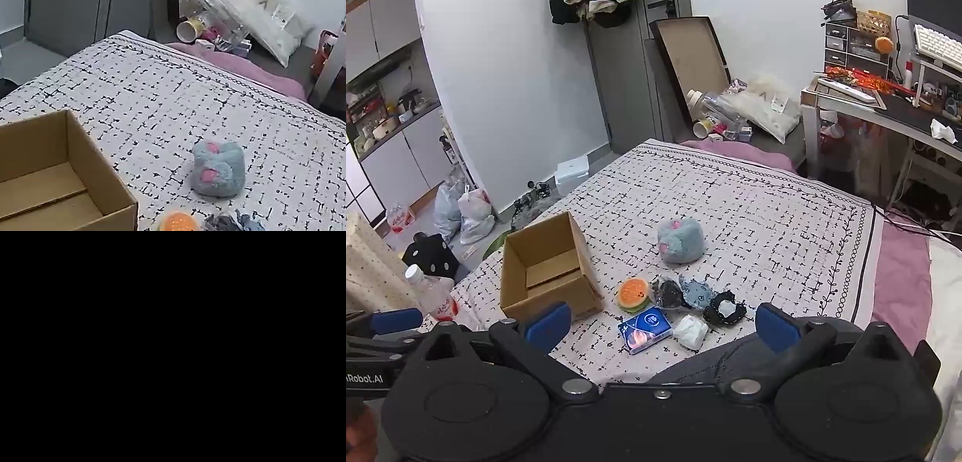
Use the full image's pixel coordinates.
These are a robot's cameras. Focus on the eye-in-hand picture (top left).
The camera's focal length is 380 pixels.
A gripper closing on the grey-blue plush @ (219, 169) needs an opening of about 7.9 cm.
Relative to the camera, the grey-blue plush @ (219, 169) sits at a depth of 51.8 cm.
